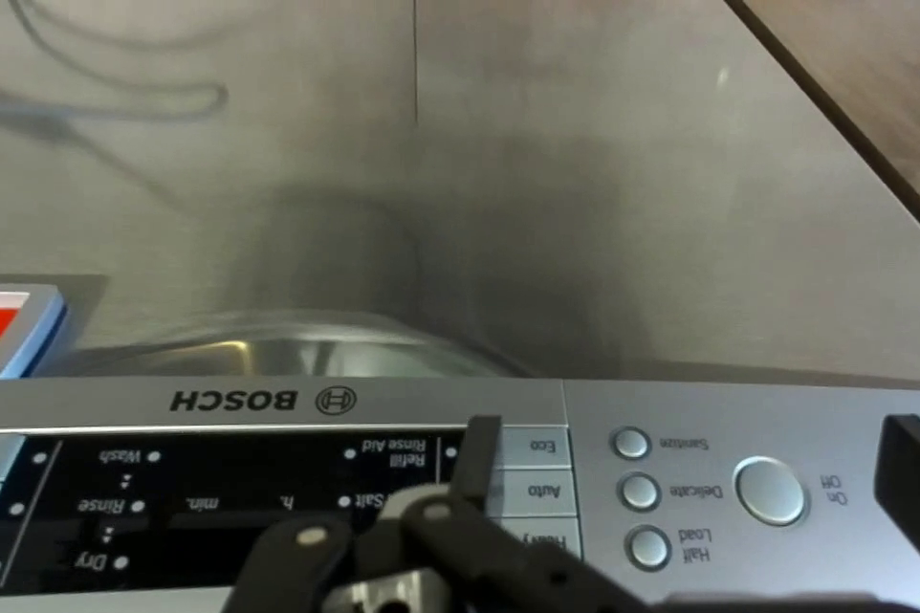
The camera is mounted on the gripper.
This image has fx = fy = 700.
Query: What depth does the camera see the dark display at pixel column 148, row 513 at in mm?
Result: It's roughly 182 millimetres from the lens.
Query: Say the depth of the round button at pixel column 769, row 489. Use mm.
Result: Somewhere near 212 millimetres.
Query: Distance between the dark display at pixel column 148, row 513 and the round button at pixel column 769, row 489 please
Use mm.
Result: It comes to 172 millimetres.
